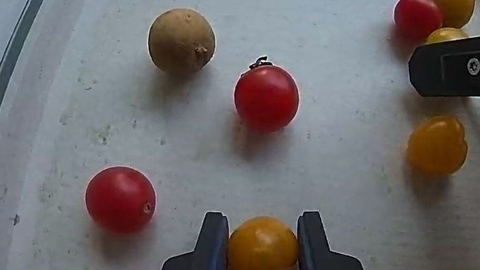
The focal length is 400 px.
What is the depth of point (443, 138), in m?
0.124
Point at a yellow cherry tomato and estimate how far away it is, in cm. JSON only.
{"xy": [436, 148], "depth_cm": 12.5}
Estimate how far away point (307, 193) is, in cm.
13.4
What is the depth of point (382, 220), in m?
0.132
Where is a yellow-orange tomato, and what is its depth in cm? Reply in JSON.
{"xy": [261, 246], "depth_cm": 10.9}
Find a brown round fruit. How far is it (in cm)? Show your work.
Pixel: (182, 43)
Edge pixels: (148, 42), (215, 42)
Apparent span = 215 - 148 = 67 px
True span: about 2.3 cm
Distance from the camera = focal length * true span / apparent span = 400 * 2.3 / 67 = 13.7 cm
